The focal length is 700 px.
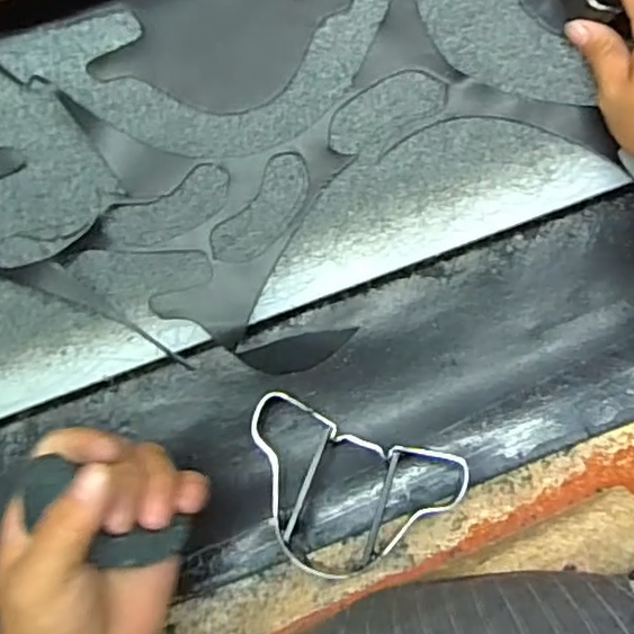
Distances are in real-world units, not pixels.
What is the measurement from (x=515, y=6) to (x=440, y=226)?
149mm

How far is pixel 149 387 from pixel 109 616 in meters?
0.156

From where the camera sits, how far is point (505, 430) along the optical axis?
442mm

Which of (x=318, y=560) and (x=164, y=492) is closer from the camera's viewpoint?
(x=164, y=492)

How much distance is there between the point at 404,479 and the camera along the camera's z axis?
0.440m

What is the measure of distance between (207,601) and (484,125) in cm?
34.1

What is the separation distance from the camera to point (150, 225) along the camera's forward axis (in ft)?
1.401

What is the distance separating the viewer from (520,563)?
41.3 cm

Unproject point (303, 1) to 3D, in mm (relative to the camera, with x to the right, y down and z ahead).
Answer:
(-8, -195, 426)

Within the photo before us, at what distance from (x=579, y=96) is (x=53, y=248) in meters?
0.334

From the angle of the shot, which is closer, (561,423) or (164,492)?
(164,492)

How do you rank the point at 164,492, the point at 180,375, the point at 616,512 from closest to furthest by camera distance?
1. the point at 164,492
2. the point at 616,512
3. the point at 180,375

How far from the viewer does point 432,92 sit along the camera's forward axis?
0.424 meters

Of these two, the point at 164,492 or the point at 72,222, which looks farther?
the point at 72,222

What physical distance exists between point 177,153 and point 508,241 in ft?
0.725

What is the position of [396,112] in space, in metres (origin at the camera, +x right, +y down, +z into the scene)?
(0.050, -0.128, 0.425)

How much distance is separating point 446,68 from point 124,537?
0.319 metres

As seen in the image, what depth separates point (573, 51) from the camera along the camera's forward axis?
421mm

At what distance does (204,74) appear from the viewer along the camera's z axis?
0.429 meters

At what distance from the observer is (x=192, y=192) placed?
42.8 cm

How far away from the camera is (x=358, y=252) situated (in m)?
0.427

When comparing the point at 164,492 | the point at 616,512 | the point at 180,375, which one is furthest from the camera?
the point at 180,375

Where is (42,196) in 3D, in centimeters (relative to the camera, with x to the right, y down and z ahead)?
(-16.0, -7.1, 42.7)
